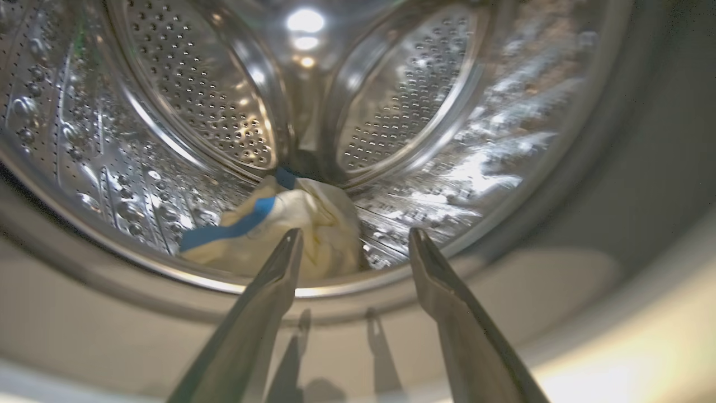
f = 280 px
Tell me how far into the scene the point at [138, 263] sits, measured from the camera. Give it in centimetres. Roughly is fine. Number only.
17
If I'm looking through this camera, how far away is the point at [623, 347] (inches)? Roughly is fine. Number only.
6
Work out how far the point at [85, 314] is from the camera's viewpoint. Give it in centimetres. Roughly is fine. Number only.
13
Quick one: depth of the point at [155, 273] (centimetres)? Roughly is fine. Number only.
18
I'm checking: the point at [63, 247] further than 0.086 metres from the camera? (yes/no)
yes
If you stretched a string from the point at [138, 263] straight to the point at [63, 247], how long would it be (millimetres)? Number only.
39
